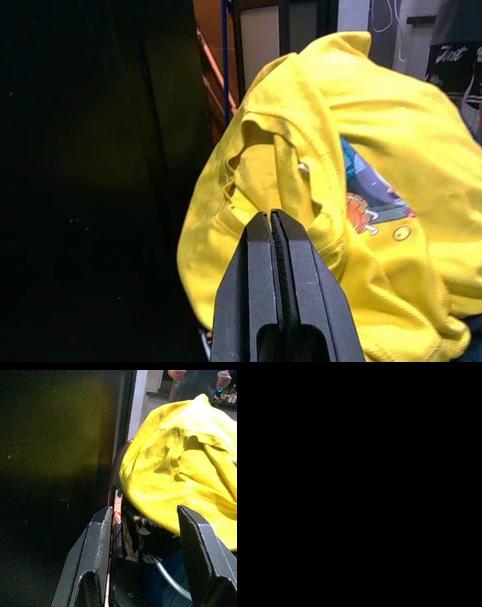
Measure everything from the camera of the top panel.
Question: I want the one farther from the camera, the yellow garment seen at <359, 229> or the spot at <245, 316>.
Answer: The yellow garment seen at <359, 229>.

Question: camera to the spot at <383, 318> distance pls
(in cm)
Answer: ~19.2cm.

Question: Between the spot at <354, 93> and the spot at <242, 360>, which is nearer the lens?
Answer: The spot at <242, 360>.

